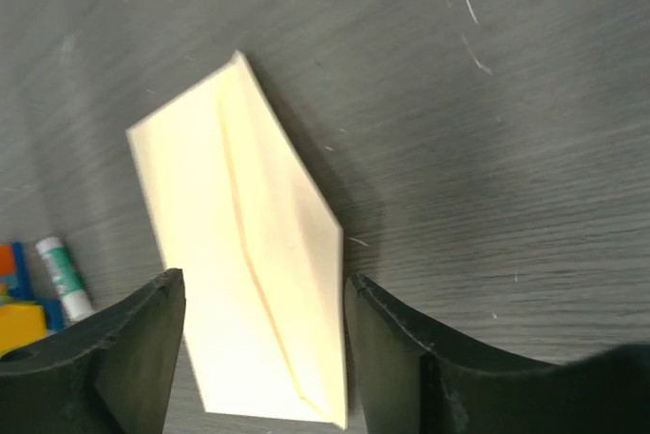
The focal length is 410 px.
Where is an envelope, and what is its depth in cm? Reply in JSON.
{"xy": [248, 230], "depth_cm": 25.5}
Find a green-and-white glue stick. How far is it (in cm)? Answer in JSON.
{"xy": [71, 292], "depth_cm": 37.3}
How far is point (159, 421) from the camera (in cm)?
11.8
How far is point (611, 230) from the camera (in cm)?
15.1
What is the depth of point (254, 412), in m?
0.278
